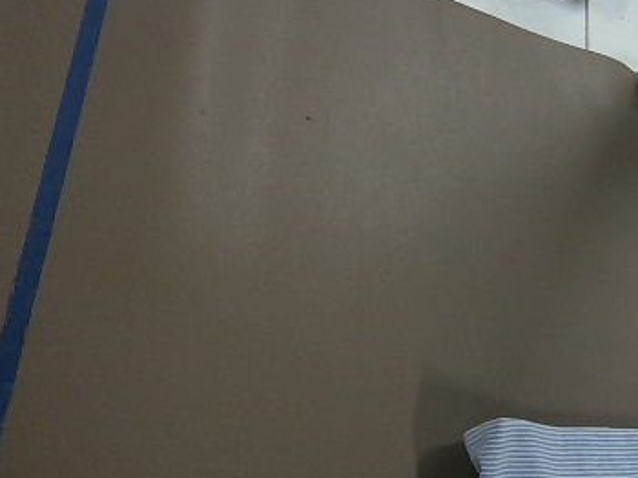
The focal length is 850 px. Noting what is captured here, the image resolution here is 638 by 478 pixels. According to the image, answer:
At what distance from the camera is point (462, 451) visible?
445 millimetres

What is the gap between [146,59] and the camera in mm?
440

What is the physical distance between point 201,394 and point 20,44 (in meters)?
0.188

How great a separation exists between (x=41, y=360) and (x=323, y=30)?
241mm

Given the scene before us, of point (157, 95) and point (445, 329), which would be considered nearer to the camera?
point (157, 95)

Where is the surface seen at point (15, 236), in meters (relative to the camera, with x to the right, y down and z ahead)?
(-0.134, -0.001, 0.387)

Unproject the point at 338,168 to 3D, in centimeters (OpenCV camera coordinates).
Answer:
(1.1, -3.9, 46.6)

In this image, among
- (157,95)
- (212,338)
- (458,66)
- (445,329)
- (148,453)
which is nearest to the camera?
(148,453)

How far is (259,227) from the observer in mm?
437

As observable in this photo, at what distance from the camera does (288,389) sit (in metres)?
0.416

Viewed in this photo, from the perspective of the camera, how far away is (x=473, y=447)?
441 mm

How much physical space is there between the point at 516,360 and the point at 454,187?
0.106 meters

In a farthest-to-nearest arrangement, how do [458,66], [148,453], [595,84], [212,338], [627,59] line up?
[627,59], [595,84], [458,66], [212,338], [148,453]

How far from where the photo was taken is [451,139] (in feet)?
1.656

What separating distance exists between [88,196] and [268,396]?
0.418 feet

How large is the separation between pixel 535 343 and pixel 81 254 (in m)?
0.255

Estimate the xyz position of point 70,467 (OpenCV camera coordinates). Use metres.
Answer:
(-0.104, 0.096, 0.367)

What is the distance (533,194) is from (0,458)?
1.080 feet

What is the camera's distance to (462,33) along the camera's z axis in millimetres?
534

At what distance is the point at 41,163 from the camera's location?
1.317 ft

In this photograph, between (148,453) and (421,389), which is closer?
(148,453)

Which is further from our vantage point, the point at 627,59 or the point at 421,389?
the point at 627,59

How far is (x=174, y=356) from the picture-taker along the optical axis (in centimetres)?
39.9
